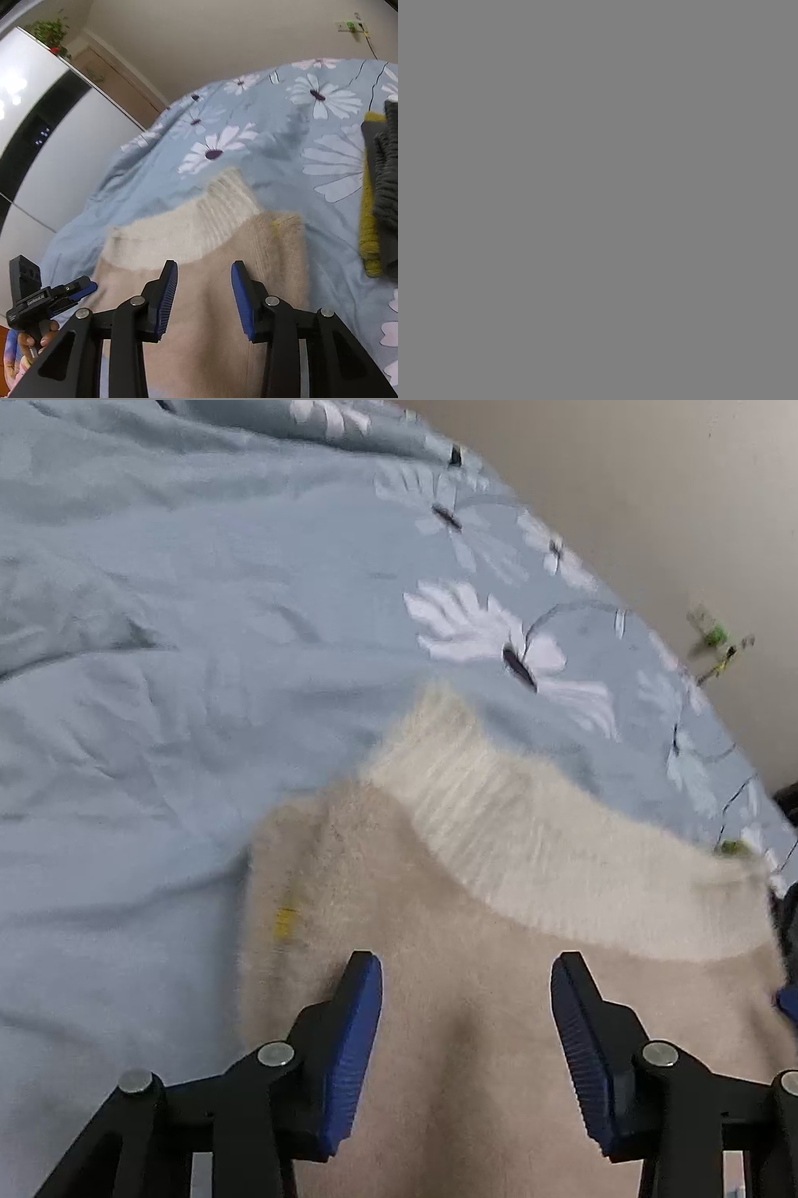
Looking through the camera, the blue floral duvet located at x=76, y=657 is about 0.20 m away.
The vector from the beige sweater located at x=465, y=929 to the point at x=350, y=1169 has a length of 0.09 m.
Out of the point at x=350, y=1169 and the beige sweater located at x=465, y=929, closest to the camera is the point at x=350, y=1169.
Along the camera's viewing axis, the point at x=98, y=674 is 0.20 m out.
